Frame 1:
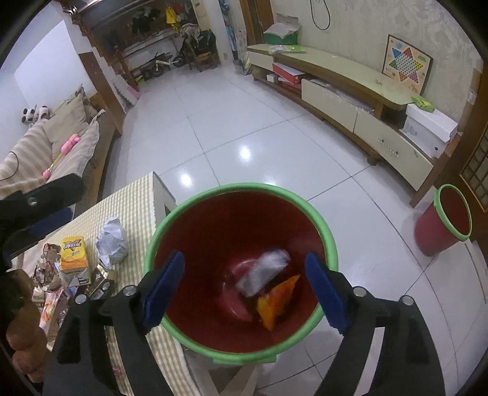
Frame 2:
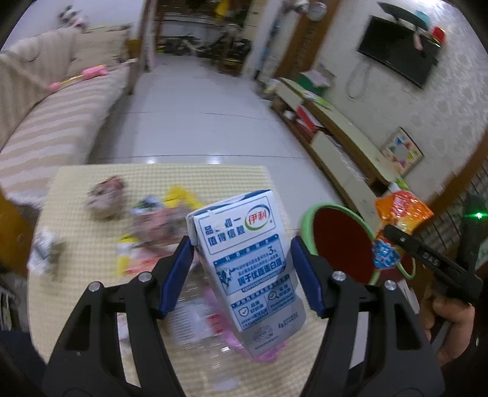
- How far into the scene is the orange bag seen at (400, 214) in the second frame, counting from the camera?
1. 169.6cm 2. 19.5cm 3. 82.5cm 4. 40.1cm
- 2.
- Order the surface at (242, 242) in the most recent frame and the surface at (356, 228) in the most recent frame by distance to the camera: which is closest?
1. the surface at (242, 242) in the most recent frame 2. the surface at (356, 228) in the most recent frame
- 1.
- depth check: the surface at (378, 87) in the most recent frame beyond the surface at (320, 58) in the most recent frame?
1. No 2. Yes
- 1.
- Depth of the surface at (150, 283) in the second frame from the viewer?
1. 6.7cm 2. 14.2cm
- 1.
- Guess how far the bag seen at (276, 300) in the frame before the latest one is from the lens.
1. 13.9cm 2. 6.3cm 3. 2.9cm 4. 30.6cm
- 4.
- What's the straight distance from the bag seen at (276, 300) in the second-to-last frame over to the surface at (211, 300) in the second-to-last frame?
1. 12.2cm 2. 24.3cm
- 1.
